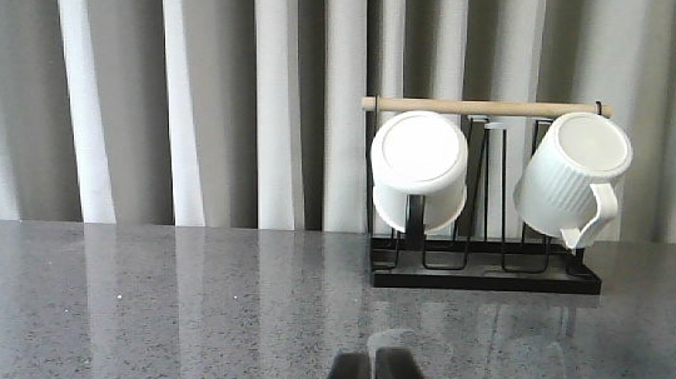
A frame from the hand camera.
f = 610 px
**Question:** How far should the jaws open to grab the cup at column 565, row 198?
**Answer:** ~8.0cm.

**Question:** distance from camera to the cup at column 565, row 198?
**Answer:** ~54.6cm.

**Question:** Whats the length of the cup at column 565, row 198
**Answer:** ~11.7cm.

